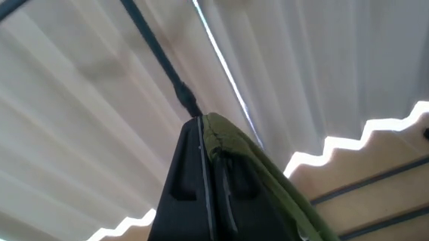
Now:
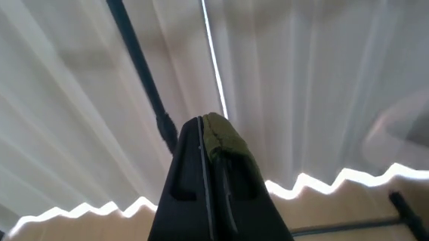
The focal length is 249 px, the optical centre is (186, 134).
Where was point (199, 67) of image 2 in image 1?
[201, 50]
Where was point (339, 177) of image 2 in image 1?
[365, 130]
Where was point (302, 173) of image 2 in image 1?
[328, 136]
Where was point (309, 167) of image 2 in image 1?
[333, 129]
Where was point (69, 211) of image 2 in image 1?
[113, 229]
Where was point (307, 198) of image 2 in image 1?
[339, 159]
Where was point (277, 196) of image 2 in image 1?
[309, 165]
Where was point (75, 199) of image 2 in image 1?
[116, 214]
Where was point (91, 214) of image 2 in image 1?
[134, 228]
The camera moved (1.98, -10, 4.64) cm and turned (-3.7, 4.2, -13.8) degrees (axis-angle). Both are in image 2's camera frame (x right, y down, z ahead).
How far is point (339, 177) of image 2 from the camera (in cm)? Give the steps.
Match in image 1: (365, 130)
Lens distortion: small
Without the rotation = (365, 130) rotated by (3.7, -4.2, 13.8) degrees = (336, 153)
Shift in y = 153 - 177 = -24 px
Pixels from centre = 153 - 134 = 19 px
Depth = (focal length · move down - pixels from centre · move ahead) / shift = (249 · (-10) - 19 · 4.64) / (-24) = (-2490 - 88.16) / (-24) = -2578.16 / (-24) = 107.4 cm
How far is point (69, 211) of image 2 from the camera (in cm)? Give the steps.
Match in image 1: (113, 229)
Lens distortion: small
Without the rotation = (113, 229) rotated by (3.7, -4.2, 13.8) degrees = (76, 191)
Shift in y = 191 - 211 = -20 px
Pixels from centre = 191 - 134 = 57 px
Depth = (focal length · move down - pixels from centre · move ahead) / shift = (249 · (-10) - 57 · 4.64) / (-20) = (-2490 - 264.48) / (-20) = -2754.48 / (-20) = 137.7 cm
